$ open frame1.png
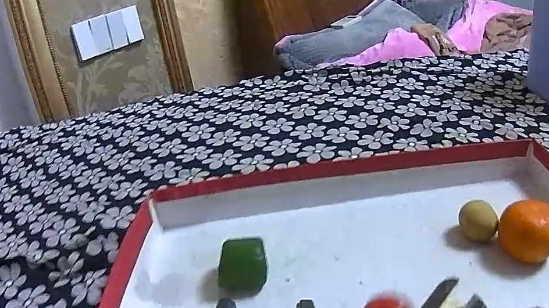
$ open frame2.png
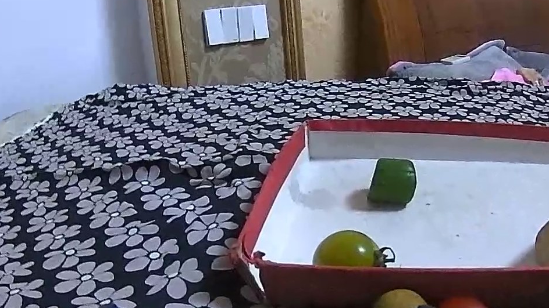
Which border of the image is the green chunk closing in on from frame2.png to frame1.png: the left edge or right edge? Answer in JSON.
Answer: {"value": "left edge"}
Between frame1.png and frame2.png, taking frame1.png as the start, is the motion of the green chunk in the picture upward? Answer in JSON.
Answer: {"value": "yes"}
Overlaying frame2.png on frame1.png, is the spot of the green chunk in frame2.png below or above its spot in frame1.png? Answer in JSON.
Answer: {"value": "above"}
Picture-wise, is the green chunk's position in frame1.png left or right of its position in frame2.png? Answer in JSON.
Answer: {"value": "left"}
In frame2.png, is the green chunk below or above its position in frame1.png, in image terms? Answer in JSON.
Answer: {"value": "above"}
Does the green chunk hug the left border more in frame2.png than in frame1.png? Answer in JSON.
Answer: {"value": "no"}
